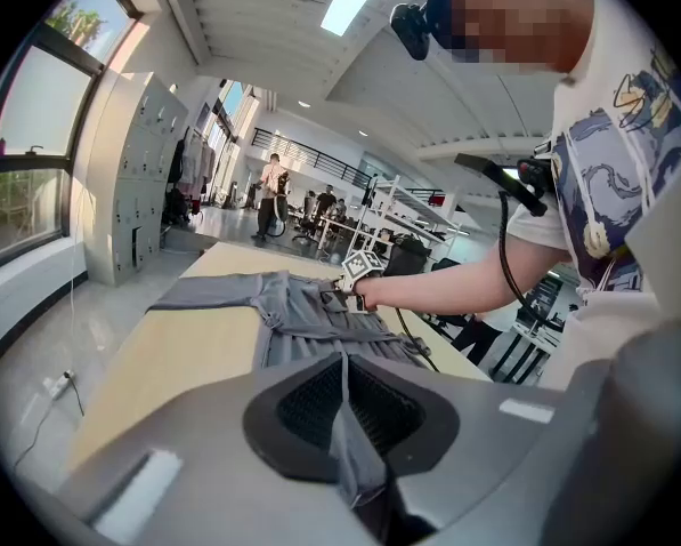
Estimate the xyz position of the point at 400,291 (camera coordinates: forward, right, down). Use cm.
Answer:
(36.9, 13.4, 4.2)

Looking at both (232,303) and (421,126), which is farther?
(421,126)

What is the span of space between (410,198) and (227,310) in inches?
114.59

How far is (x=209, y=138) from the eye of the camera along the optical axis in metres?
2.890

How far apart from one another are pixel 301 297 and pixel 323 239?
11.344 feet

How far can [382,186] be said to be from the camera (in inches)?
102.99

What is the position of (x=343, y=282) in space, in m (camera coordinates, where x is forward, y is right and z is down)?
(0.463, 0.009, 0.026)

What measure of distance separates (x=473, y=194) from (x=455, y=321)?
3223 mm

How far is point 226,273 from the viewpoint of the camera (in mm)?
560

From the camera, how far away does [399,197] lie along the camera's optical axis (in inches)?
107.25

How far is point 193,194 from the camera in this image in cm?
229.3

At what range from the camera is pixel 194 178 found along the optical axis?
2052mm

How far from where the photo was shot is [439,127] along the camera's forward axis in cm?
181.4

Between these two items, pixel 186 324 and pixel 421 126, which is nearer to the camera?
pixel 186 324

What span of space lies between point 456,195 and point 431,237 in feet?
5.214

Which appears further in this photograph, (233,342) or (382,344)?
(382,344)

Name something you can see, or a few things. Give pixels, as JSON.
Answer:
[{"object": "grey fabric", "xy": [358, 449]}]

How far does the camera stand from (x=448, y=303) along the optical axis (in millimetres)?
299
